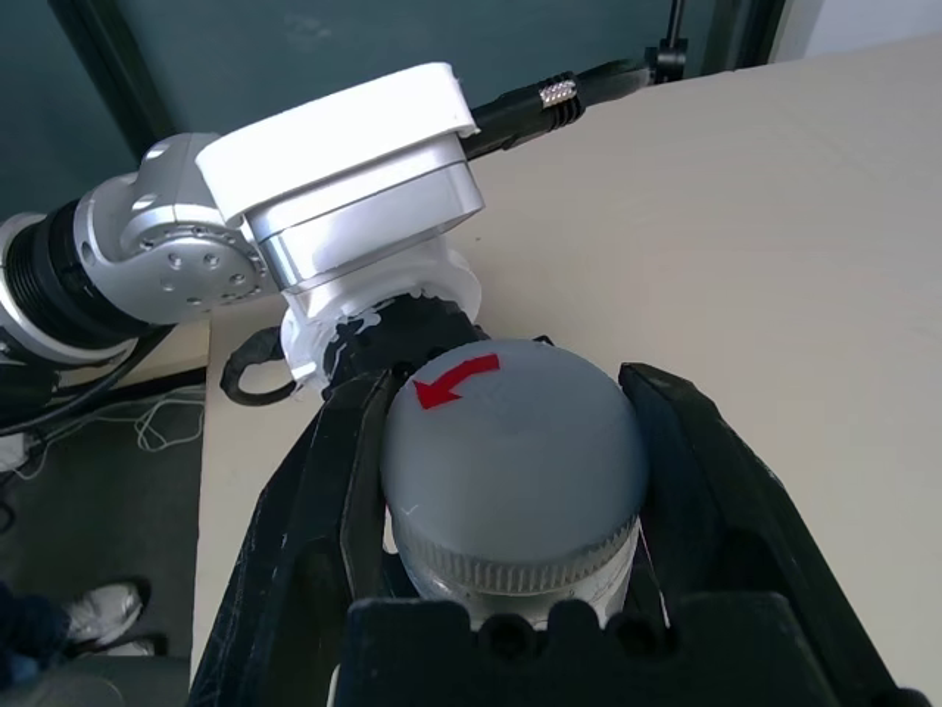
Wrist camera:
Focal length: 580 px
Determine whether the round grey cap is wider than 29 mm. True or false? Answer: True.
